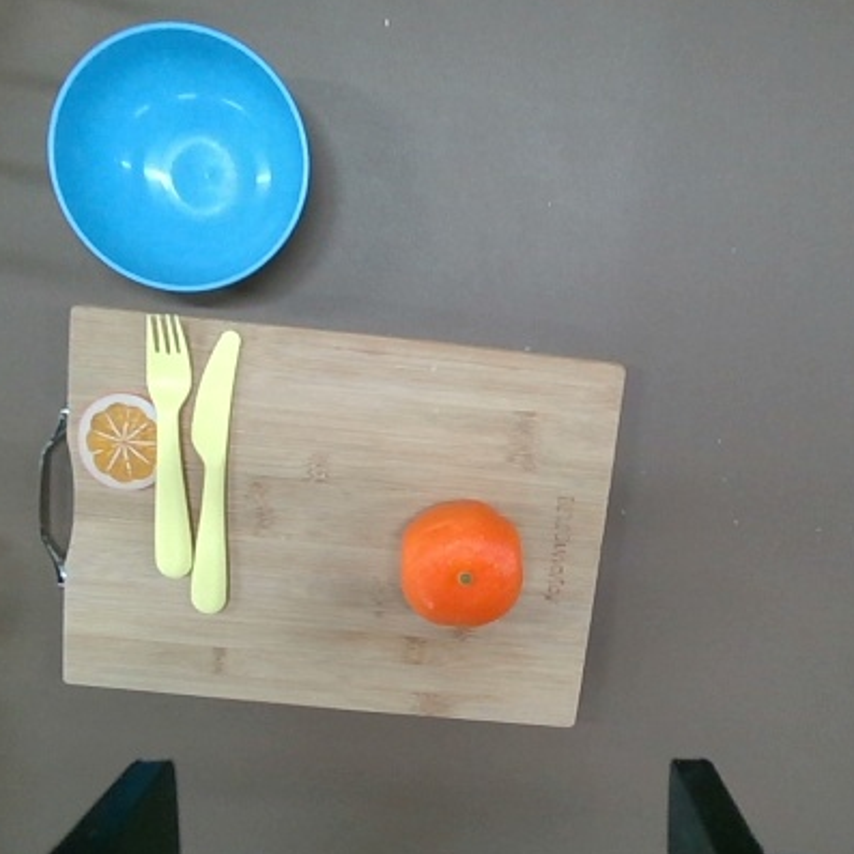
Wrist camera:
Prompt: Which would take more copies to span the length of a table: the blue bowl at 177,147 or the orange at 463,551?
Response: The orange

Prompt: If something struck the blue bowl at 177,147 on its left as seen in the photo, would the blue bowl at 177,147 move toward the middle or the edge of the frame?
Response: The middle

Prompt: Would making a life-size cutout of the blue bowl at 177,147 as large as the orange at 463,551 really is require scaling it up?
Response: No

